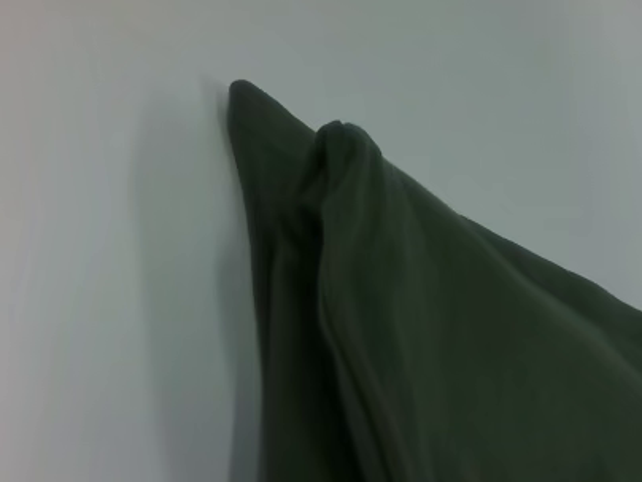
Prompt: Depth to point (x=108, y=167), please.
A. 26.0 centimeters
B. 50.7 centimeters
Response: A.

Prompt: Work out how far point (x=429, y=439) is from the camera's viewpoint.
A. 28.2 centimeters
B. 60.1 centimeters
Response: A.

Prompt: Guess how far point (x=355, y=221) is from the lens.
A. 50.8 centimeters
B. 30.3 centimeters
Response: B.

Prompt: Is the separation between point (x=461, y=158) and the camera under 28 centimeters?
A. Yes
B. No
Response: B.

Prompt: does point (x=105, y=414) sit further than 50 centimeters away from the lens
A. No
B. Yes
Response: A.

